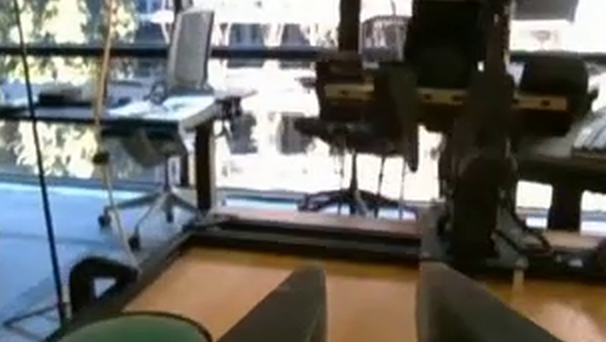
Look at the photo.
Question: I want to know how far the spot at (201, 267) is from the camera. (in meters) A rough figure will do.
Answer: Approximately 0.8 m.

Question: Work out how far the spot at (325, 33) is from the camera's viewpoint. (in meters) A rough figure will do.
Answer: Approximately 3.2 m.

Question: Would the spot at (393, 223) be more than 0.4 m from the camera in this shot?
Answer: Yes.

Question: Which is closer to the camera if you compare the spot at (97, 53) and the spot at (213, 165)?
Answer: The spot at (213, 165).

Question: How far from the spot at (213, 165) is the spot at (25, 303)? (in meters) A rough figure will do.
Answer: Approximately 0.9 m.

Question: How far is the spot at (13, 333) to the spot at (325, 33)? (in meters) A rough figure will do.
Answer: Approximately 1.9 m.

Question: Estimate how far from the lens the spot at (13, 333) is. (in meters) A rough figure will do.
Answer: Approximately 2.4 m.

Question: If I'm looking through this camera, how far away is the spot at (25, 303)? (in meters) A rough figure will do.
Answer: Approximately 2.6 m.

